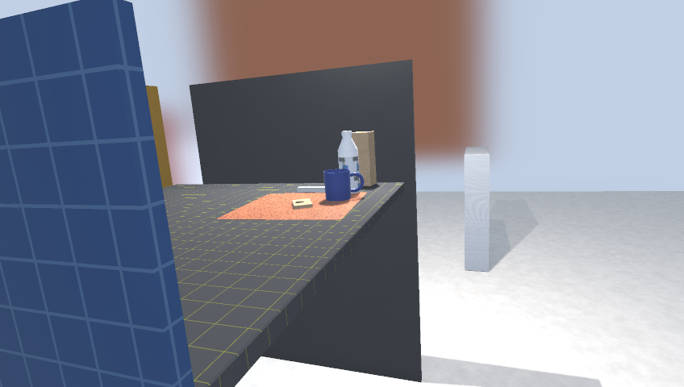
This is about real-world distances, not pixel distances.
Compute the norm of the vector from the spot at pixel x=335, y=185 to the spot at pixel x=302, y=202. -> 10.2 cm.
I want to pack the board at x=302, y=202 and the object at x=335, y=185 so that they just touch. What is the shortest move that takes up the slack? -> 4.5 cm.
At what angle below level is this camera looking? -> 11°.
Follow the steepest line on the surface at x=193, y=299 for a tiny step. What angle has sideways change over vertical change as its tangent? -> 90°.
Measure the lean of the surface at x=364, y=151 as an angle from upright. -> 0°.
